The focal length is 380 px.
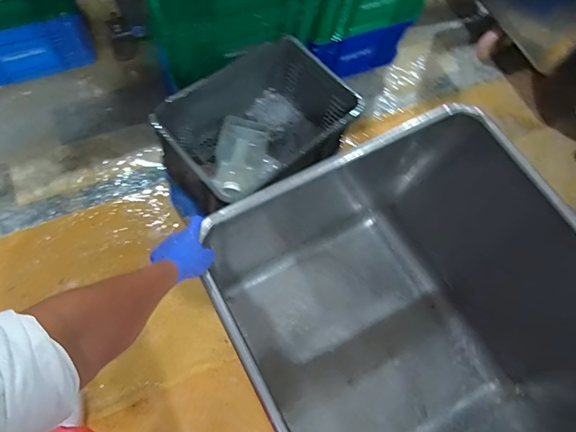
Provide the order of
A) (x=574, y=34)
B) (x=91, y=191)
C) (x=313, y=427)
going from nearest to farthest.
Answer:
(x=313, y=427) < (x=91, y=191) < (x=574, y=34)

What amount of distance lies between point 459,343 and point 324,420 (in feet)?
1.511

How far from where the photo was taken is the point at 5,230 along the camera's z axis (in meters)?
1.296

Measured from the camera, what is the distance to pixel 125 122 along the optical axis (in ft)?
4.996

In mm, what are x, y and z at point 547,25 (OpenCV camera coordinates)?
(1099, -815, 1752)

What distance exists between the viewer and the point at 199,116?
1.155 m

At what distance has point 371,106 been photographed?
1.715 metres

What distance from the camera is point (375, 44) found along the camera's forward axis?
1.713 meters

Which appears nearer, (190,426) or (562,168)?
(190,426)

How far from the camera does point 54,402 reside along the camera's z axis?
0.263 m

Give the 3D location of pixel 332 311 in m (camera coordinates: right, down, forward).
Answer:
(0.132, 0.287, 1.175)

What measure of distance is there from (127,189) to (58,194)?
0.252m

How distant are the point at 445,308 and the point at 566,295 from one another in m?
0.294

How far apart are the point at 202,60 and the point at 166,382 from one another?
1.031 metres

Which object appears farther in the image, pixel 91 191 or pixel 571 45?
pixel 571 45

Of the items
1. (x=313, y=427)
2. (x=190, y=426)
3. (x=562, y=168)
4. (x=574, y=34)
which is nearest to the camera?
(x=313, y=427)

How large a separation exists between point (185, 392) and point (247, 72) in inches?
39.94

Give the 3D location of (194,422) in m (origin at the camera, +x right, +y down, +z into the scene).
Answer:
(-0.289, 0.635, 1.156)

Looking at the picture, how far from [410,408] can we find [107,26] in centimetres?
174.6

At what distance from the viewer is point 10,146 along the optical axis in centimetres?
142.2

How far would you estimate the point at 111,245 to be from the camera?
135.7 centimetres

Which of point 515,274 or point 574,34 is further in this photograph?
point 574,34

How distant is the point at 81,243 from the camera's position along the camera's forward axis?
4.408 feet
